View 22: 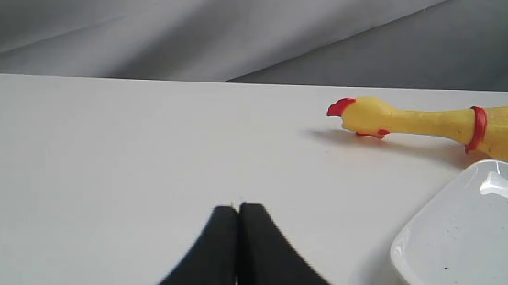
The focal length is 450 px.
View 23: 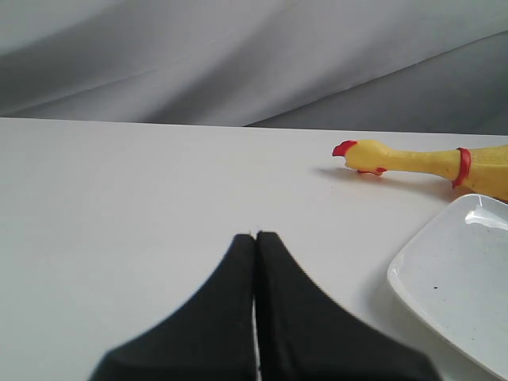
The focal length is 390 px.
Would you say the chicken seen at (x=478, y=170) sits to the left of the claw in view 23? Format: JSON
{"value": false}
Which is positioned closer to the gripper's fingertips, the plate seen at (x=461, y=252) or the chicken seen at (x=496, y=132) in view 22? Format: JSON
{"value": "plate"}
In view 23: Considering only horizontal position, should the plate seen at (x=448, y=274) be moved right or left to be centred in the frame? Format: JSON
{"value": "left"}
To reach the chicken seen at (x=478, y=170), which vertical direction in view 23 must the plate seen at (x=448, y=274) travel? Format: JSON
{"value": "up"}
